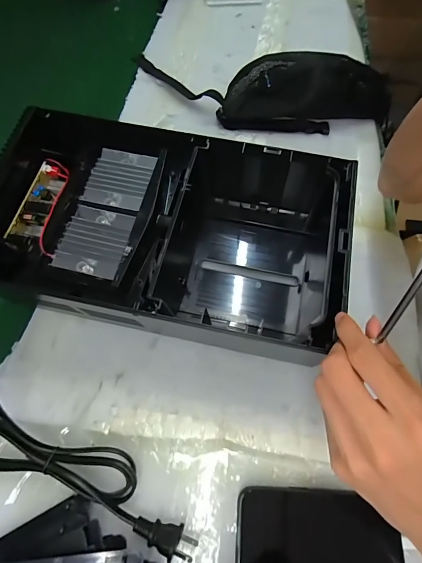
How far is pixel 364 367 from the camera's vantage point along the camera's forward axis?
205 mm

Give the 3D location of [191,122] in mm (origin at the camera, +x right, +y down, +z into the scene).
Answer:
(-32, -267, 547)

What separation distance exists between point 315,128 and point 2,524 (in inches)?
24.15

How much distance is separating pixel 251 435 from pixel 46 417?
0.680 ft

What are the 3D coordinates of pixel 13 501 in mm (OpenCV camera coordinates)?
(-185, 203, 372)

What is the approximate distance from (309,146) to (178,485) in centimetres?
48.2

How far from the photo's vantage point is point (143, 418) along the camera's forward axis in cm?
38.2

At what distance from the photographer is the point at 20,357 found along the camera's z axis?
41.3 centimetres

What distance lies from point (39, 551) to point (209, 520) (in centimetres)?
14.2

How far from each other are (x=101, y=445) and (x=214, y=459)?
0.115 meters

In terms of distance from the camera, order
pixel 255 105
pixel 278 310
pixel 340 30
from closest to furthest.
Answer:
pixel 278 310 < pixel 255 105 < pixel 340 30

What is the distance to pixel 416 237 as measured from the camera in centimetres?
91.7

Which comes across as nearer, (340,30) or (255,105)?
(255,105)

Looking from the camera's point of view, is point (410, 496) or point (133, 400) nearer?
point (410, 496)

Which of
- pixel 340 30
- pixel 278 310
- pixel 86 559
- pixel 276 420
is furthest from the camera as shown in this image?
pixel 340 30

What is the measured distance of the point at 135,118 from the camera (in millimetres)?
553

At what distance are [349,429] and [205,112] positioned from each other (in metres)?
0.514

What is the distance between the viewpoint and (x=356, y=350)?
212mm

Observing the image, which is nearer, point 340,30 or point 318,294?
point 318,294

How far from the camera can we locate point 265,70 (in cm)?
56.5

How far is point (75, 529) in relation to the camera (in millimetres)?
340

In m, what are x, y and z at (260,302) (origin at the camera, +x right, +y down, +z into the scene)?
(0.061, 0.023, 0.419)

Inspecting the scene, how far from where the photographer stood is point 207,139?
1.110ft
